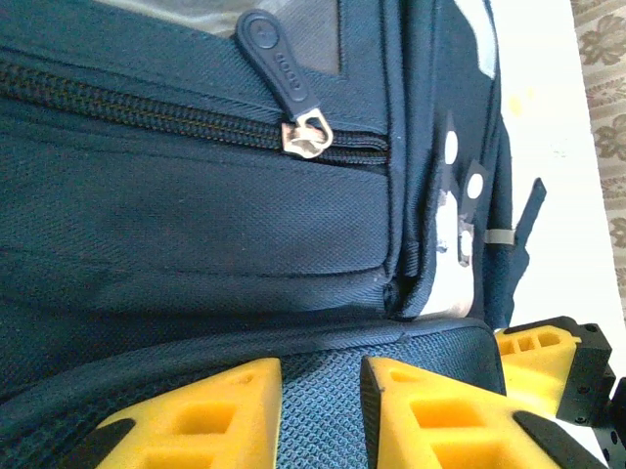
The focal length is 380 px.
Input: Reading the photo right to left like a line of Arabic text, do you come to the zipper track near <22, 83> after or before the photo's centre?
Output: after
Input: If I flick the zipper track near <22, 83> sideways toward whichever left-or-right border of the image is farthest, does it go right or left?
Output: right
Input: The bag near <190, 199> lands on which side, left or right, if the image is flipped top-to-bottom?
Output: left
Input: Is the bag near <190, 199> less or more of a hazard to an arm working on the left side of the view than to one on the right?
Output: more
